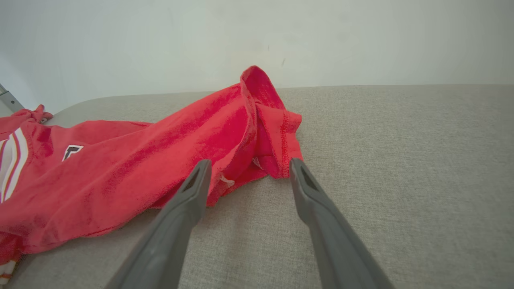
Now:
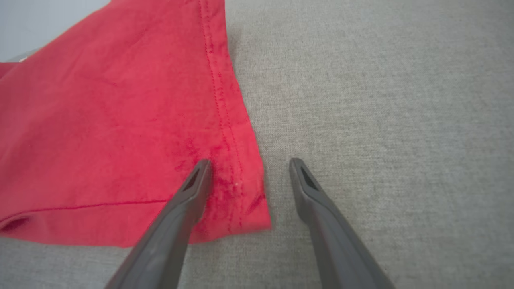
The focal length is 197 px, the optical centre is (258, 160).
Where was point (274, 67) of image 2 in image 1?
[391, 215]
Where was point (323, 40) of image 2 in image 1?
[438, 191]
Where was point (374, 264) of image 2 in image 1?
on the gripper
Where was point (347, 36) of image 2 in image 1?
[463, 191]
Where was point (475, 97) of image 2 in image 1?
out of view
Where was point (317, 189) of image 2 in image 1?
on the gripper
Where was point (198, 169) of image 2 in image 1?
on the gripper
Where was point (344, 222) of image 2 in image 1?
on the gripper
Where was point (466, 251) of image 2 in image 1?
out of view
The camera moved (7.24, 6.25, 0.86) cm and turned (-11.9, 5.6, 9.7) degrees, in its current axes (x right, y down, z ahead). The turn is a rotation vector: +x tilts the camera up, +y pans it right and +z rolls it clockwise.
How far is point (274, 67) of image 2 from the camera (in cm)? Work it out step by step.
Same point in image 1: (391, 215)
Lens distortion: small
With the camera's turn undone = (391, 215) rotated by (11.9, -5.6, -9.7) degrees = (365, 151)
Parallax in x = 365 - 274 = 91 px
Pixels from centre = 365 - 258 = 107 px
Depth = (focal length × move right - pixels from centre × move ahead) / parallax = (197 × 7.24 - 107 × 0.86) / 91 = (1426.28 - 92.02) / 91 = 1334.26 / 91 = 14.7 cm
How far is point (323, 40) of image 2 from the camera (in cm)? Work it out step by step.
Same point in image 1: (438, 191)
Lens distortion: too large to triangulate
Estimated depth ≈ 15.0 cm
